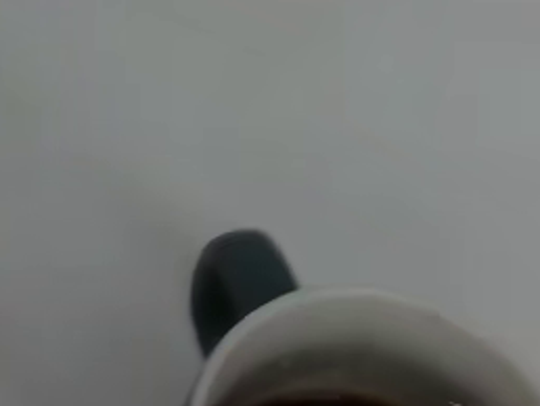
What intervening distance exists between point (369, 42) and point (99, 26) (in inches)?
3.71

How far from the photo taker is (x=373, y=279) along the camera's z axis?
1.257 feet

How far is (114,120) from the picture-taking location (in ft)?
1.336

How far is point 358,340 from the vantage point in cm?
29.2

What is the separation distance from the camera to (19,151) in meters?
0.395

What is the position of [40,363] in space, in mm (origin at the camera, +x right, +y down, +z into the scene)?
(-64, 44, 352)

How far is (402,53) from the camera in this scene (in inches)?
17.37

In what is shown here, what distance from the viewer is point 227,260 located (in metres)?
0.312

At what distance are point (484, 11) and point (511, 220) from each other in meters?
0.092

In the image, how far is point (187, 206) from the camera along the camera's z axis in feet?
1.282

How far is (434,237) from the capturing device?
395mm

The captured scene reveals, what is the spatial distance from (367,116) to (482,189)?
0.044 meters

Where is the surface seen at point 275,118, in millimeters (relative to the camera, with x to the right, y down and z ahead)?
(2, -28, 416)

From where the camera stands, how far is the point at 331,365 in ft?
0.983

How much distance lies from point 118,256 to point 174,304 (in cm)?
2.3

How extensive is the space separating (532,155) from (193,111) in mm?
110

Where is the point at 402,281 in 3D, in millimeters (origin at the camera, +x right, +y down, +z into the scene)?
(39, 23, 384)

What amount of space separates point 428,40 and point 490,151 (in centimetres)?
5.1
